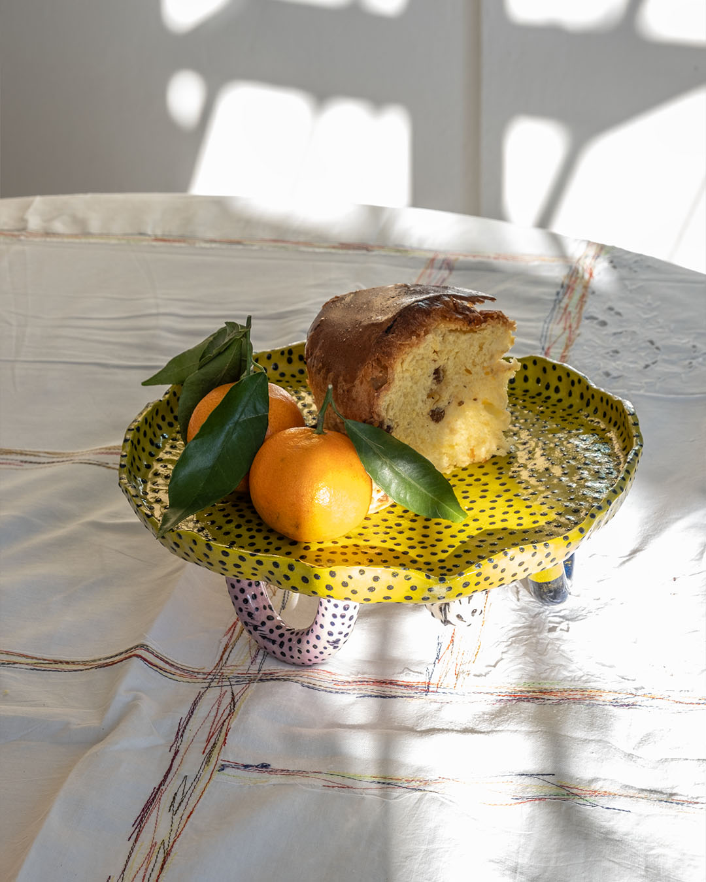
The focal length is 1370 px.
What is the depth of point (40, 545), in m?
0.91
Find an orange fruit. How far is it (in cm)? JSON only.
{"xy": [310, 484], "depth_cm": 73.3}
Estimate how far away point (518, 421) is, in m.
0.89
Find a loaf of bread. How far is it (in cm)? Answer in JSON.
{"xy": [416, 368], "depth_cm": 82.5}
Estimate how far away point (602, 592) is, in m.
0.85
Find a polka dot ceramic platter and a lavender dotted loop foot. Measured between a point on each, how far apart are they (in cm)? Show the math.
Polka dot ceramic platter: pixel (398, 541), depth ≈ 76.7 cm
Lavender dotted loop foot: pixel (287, 636), depth ≈ 78.8 cm
Offset across the image ≈ 8.4 cm
Depth offset = 78.8 − 76.7 = 2.1 cm
Straight-line distance = √(offset across the image² + depth offset²) = √(8.4² + 2.1²) = 8.7 cm
